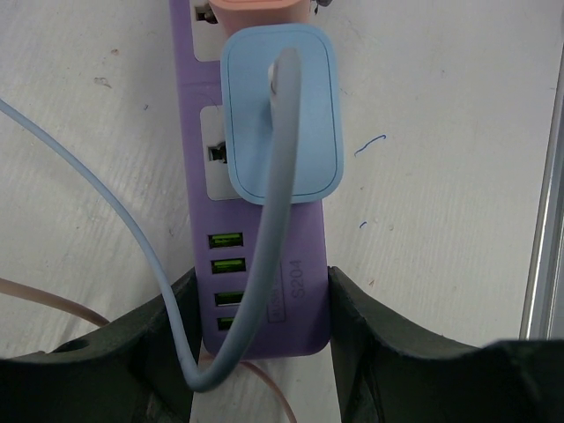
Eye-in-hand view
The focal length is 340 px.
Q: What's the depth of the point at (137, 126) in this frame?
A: 151 millimeters
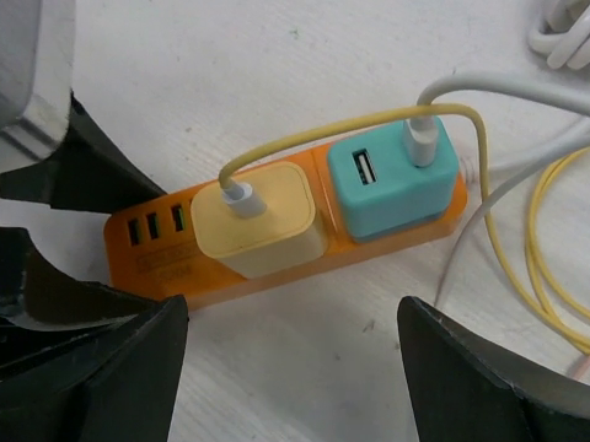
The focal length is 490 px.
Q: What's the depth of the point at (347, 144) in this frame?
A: 173 millimeters
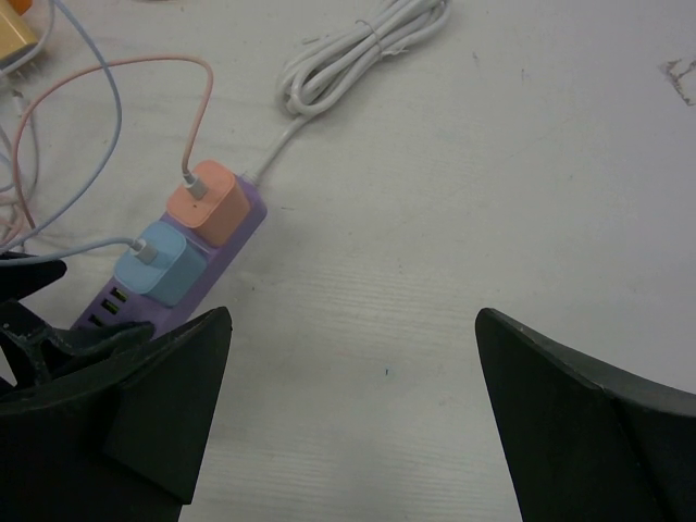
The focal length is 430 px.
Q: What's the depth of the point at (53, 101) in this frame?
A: 347 millimeters
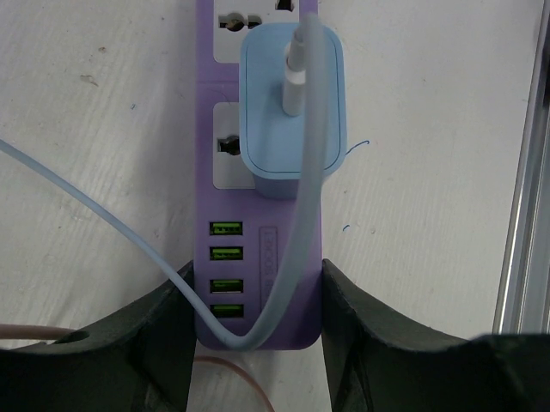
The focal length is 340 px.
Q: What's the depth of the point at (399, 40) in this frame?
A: 206 millimeters
